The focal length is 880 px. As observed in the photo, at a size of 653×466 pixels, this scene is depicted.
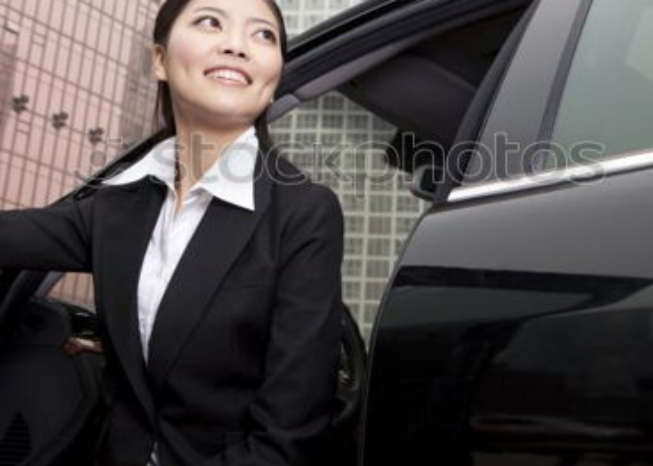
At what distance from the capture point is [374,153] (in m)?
3.05

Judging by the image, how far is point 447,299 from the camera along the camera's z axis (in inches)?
42.7

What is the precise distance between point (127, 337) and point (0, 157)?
4243 centimetres

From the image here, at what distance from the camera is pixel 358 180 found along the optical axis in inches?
106

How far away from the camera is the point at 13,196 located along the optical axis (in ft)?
136

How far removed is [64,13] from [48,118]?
19.6 feet

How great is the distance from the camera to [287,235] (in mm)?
1470

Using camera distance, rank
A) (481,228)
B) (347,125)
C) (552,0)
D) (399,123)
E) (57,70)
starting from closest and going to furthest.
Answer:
1. (481,228)
2. (552,0)
3. (399,123)
4. (347,125)
5. (57,70)

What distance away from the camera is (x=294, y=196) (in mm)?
1523

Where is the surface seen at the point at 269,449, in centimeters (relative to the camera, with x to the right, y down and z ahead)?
(-8, 31, 129)

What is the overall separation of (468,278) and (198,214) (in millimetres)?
629

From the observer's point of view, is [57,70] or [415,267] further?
[57,70]

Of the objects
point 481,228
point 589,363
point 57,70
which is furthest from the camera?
point 57,70

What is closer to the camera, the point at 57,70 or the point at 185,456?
the point at 185,456

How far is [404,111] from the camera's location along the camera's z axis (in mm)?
2203

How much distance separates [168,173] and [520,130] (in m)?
0.67

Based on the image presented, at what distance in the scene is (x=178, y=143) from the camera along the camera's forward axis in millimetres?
1644

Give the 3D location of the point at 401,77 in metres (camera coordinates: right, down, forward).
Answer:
(0.18, -0.37, 2.08)

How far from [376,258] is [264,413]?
6865cm

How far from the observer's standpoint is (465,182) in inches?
49.4

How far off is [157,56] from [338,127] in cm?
130

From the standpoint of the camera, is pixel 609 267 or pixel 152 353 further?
pixel 152 353

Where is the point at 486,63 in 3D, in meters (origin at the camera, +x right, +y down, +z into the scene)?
(0.38, -0.41, 2.08)
